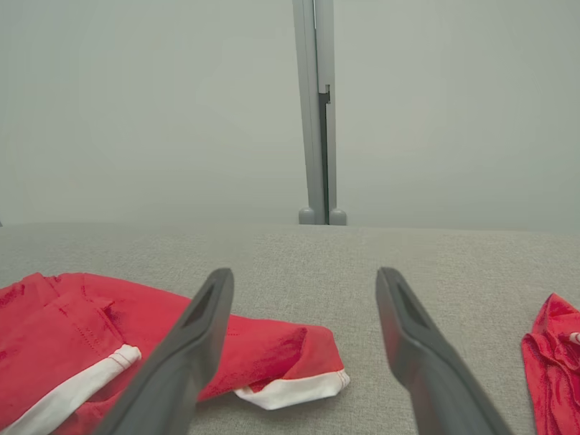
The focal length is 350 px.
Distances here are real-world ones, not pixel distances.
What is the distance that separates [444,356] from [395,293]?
22mm

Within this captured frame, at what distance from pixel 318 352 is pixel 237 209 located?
68.8cm

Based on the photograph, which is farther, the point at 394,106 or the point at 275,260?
the point at 394,106

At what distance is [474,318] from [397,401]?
0.374 feet

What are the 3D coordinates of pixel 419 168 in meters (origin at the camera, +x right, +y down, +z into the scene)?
(0.267, -0.101, 0.737)

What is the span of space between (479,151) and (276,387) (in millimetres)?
658

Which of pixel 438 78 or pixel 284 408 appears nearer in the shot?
pixel 284 408

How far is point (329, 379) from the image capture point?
0.222m

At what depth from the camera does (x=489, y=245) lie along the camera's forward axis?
0.415 metres

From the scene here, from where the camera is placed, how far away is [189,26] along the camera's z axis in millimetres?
713

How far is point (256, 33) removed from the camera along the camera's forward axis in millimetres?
692

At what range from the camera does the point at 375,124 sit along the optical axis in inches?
28.22

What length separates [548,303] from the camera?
278 millimetres

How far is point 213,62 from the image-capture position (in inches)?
28.91

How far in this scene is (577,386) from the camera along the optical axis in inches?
8.50

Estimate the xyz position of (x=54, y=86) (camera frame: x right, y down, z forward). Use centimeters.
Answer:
(-54.1, -30.0, 83.4)

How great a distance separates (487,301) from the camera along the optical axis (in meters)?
0.317

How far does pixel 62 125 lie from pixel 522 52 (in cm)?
98.6

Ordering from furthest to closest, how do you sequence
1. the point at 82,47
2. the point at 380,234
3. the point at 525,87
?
1. the point at 82,47
2. the point at 525,87
3. the point at 380,234

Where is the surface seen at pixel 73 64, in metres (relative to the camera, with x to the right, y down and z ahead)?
(-0.474, -0.335, 0.800)

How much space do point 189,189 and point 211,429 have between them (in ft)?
2.356

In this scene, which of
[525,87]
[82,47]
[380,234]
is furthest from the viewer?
[82,47]

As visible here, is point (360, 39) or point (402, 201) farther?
point (402, 201)
